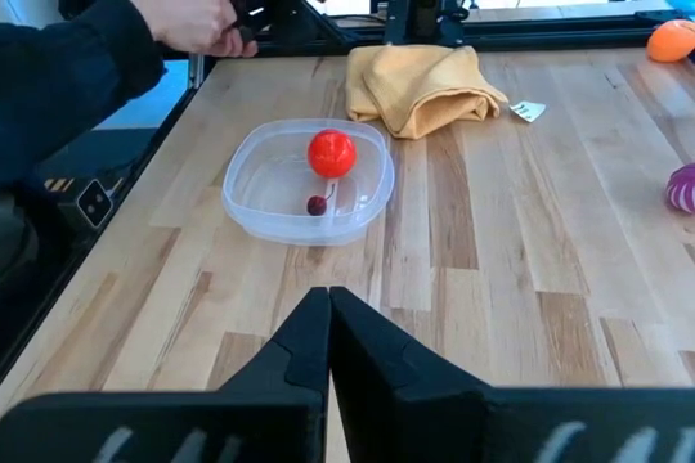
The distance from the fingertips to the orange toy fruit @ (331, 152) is 36.4 cm.
